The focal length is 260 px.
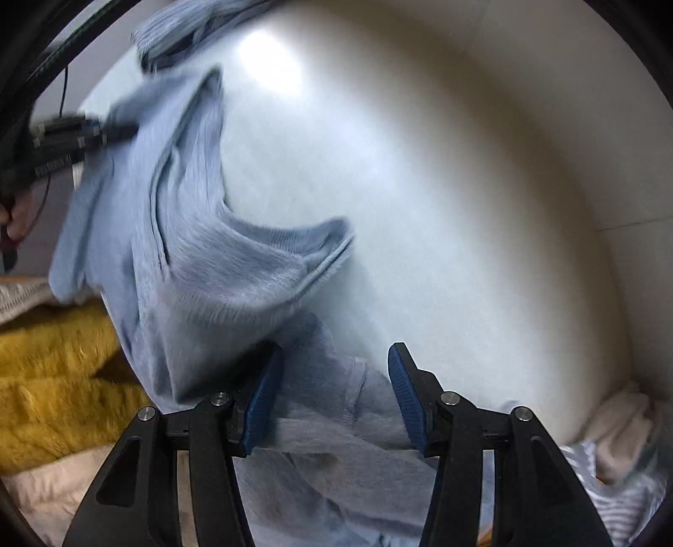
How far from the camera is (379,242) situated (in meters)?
0.184

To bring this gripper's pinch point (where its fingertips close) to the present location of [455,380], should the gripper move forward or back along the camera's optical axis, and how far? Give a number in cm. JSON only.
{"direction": "forward", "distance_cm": 4.8}

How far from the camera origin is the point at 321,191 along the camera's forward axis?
19.5 centimetres

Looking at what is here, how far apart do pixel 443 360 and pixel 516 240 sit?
4.44 inches

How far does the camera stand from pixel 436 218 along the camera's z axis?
17.7cm

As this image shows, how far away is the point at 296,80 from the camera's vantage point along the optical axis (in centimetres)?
20.2

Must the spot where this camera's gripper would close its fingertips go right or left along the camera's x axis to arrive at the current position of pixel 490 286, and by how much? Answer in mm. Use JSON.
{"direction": "right", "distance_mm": 116}

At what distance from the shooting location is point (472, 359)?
175 millimetres

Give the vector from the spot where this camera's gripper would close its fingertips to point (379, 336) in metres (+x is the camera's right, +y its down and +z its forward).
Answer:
(0.030, 0.002, 0.056)

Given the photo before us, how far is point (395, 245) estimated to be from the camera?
18.2cm

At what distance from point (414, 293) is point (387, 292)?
0.020 meters

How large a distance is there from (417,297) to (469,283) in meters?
0.042

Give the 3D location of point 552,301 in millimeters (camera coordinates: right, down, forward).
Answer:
(185, 16, 165)

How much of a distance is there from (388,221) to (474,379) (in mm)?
141

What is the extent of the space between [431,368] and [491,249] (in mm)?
102

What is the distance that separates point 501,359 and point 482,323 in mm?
38

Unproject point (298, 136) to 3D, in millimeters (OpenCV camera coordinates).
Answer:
(-35, -129, 200)

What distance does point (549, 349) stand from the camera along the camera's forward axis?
0.544 feet

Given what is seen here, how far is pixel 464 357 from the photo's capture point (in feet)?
0.578

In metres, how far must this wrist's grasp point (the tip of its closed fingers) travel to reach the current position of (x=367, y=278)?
0.073

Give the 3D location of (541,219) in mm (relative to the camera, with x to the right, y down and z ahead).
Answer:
(176, -55, 166)

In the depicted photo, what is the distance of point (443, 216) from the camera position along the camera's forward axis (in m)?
0.177
